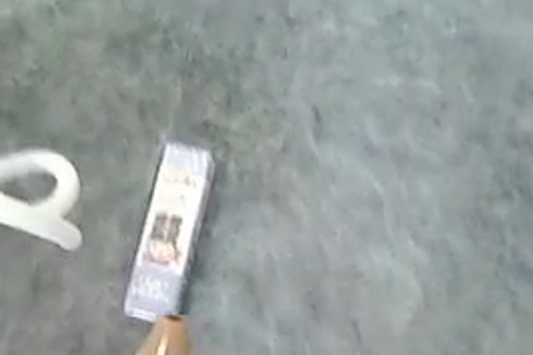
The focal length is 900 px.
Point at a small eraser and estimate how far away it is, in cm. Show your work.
Position in the image: (181, 187)
Opposite edges: (149, 319), (192, 146)
Size in pixels = √((192 − 149)² + (319 − 146)²) = 178 px
Physical size ≈ 6.3 cm
Distance = focal length × physical size / size in pixels = 900 × 6.3 / 178 = 31.9 cm
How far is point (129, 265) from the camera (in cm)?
32.5
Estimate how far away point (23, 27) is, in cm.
35.0
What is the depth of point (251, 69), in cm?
33.3
